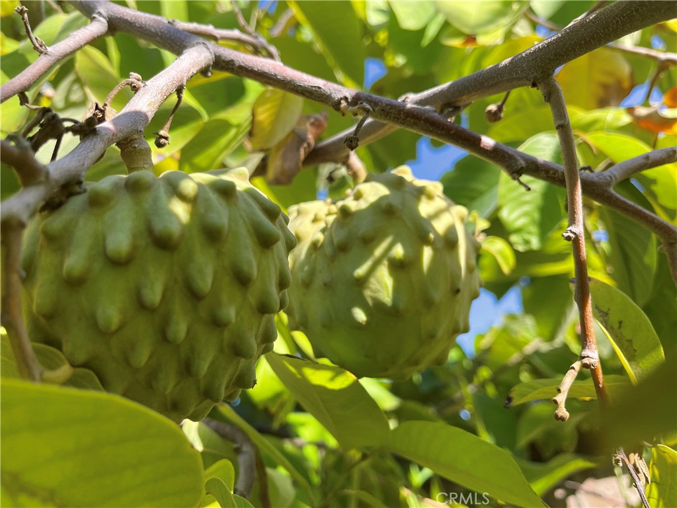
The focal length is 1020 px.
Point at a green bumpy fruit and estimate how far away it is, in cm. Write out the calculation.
Pixel: (160, 284)
Edges: (24, 282), (286, 286)
Span in pixels = √((286 - 24)² + (286 - 282)²) = 262 px
Real span ≈ 9.7 cm
Distance = focal length · real span / span in pixels = 1020 · 9.7 / 262 = 37.8 cm
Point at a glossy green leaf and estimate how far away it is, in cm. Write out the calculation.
Pixel: (552, 389)
Edges: (508, 394), (629, 383)
Span in pixels = √((629 - 508)² + (394 - 383)²) = 121 px
Real span ≈ 5.6 cm
Distance = focal length · real span / span in pixels = 1020 · 5.6 / 121 = 47.2 cm
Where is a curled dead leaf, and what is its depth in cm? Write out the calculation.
Pixel: (294, 148)
Edges: (269, 182), (322, 111)
Span in pixels = √((322 - 269)² + (182 - 111)²) = 89 px
Real span ≈ 5.2 cm
Distance = focal length · real span / span in pixels = 1020 · 5.2 / 89 = 59.6 cm
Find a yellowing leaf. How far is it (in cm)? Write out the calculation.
Pixel: (596, 79)
Edges: (562, 87), (631, 71)
Span in pixels = √((631 - 562)² + (87 - 71)²) = 71 px
Real span ≈ 4.8 cm
Distance = focal length · real span / span in pixels = 1020 · 4.8 / 71 = 69.0 cm
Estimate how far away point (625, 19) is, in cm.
39.9
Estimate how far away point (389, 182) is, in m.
0.52
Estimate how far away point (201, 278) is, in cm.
37.4
